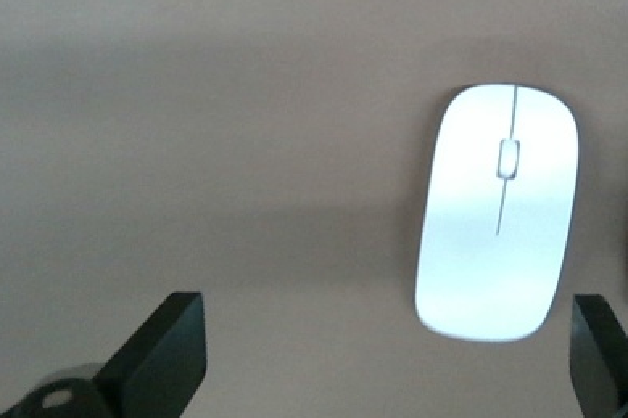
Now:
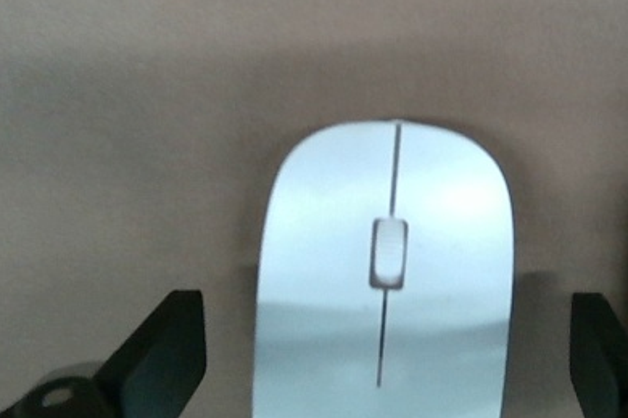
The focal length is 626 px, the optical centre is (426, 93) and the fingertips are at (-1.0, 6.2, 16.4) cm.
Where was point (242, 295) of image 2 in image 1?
[412, 192]
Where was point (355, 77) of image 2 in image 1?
[486, 58]
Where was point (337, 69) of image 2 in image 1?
[476, 53]
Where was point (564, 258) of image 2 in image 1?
[601, 175]
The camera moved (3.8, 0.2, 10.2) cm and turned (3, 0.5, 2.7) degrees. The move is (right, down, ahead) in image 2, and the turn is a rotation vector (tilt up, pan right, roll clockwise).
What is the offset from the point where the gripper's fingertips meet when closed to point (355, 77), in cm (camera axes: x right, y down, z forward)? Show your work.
Same point in image 1: (486, 58)
Lens distortion: small
Without the rotation = (486, 58) rotated by (-3, -0.5, -2.7) degrees = (479, 88)
Disparity in x = 479 - 355 = 124 px
Pixels from centre = 479 - 426 = 53 px
Depth = (focal length × move right - pixels from centre × move ahead) / disparity = (626 × 3.8 - 53 × 10.2) / 124 = (2378.8 - 540.6) / 124 = 1838.2 / 124 = 14.8 cm
Right of the camera = (x - centre x) × depth / focal length = (355 - 426) × 14.8 / 626 = -1.7 cm
Down from the camera = (y - centre y) × depth / focal length = (77 - 93) × 14.8 / 626 = -0.4 cm
From the fingertips = (right, down, depth) - fingertips = (-1.7, -0.4, 14.8) - (-1.0, 6.2, 16.4) = (-0.7, -6.6, -1.6) cm
Would the fingertips close on that exact spot? no
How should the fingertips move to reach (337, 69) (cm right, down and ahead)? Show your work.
Same point in image 1: (476, 53)
Lens distortion: small
Without the rotation = (476, 53) rotated by (-3, -0.5, -2.7) degrees = (469, 84)
Disparity in x = 469 - 337 = 132 px
Pixels from centre = 469 - 426 = 43 px
Depth = (focal length × move right - pixels from centre × move ahead) / disparity = (626 × 3.8 - 43 × 10.2) / 132 = (2378.8 - 438.6) / 132 = 1940.2 / 132 = 14.7 cm
Right of the camera = (x - centre x) × depth / focal length = (337 - 426) × 14.7 / 626 = -2.1 cm
Down from the camera = (y - centre y) × depth / focal length = (69 - 93) × 14.7 / 626 = -0.6 cm
From the fingertips = (right, down, depth) - fingertips = (-2.1, -0.6, 14.7) - (-1.0, 6.2, 16.4) = (-1.1, -6.8, -1.7) cm
Would the fingertips close on that exact spot? no
